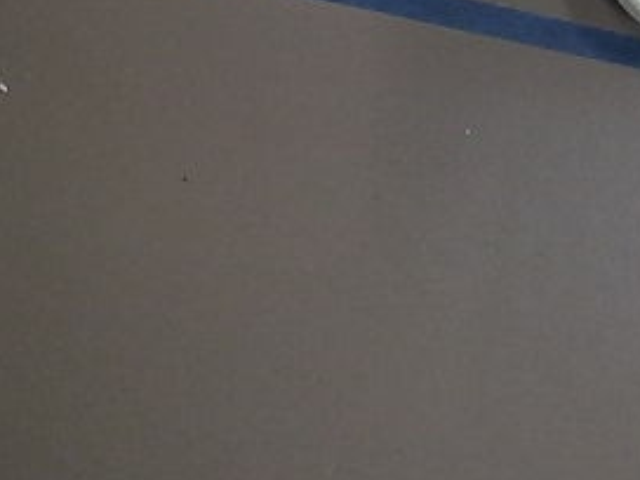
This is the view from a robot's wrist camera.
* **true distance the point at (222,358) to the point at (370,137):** 75 millimeters
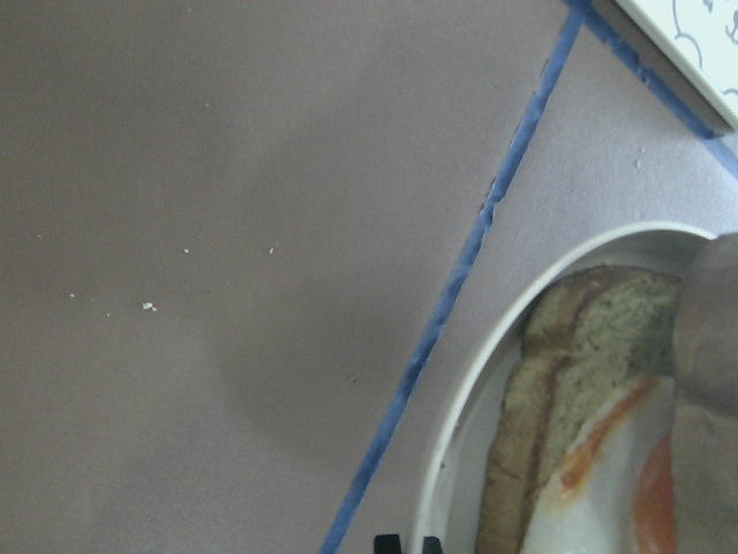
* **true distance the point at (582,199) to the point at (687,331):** 140 millimeters
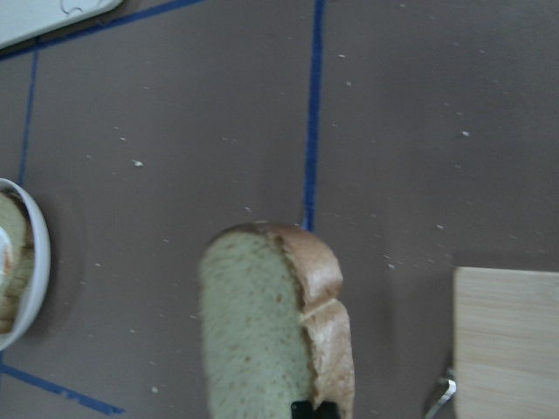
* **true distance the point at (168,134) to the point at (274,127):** 119 millimeters
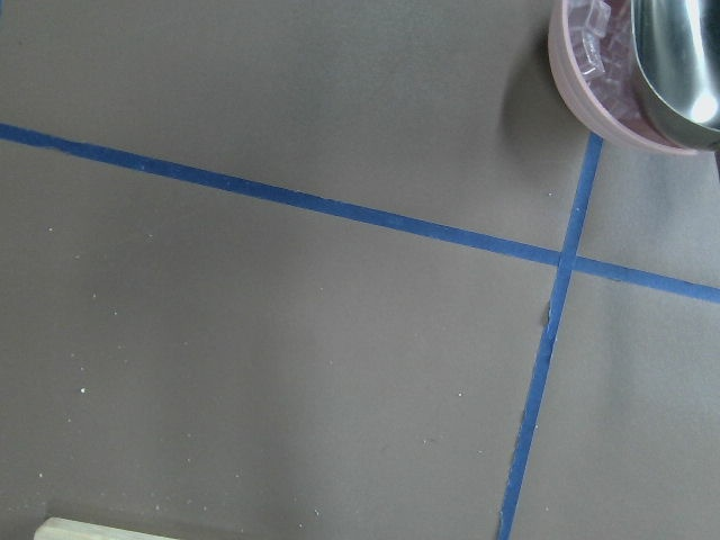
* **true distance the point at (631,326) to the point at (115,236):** 352 millimeters
